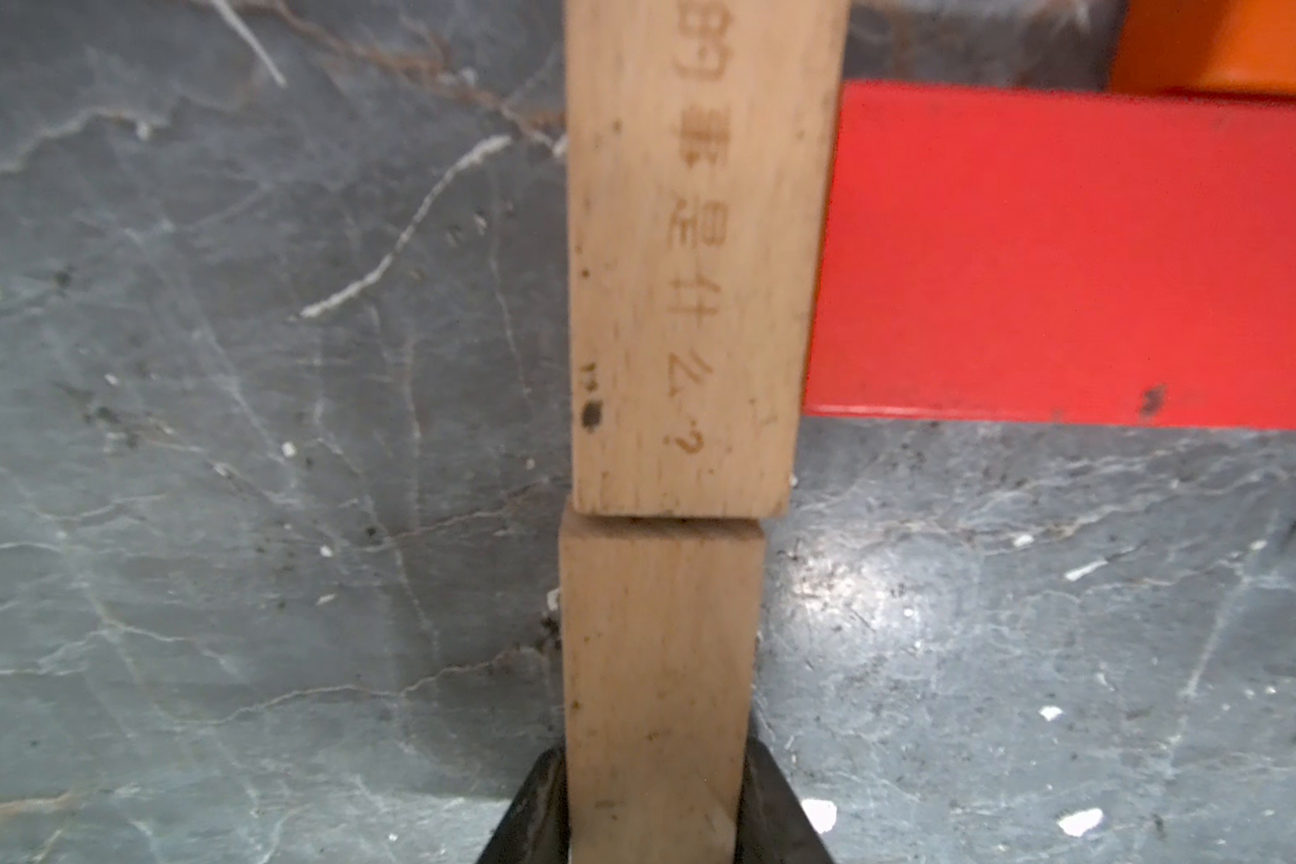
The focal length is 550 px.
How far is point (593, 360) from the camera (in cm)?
5.7
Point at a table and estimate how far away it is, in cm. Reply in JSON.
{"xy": [161, 514], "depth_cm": 7.7}
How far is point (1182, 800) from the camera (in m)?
0.10
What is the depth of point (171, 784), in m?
0.09
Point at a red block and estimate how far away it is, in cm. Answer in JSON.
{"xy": [1063, 257], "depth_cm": 5.4}
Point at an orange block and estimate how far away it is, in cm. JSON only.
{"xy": [1275, 42], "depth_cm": 4.9}
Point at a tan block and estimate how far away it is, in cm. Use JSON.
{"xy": [659, 686], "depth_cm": 7.3}
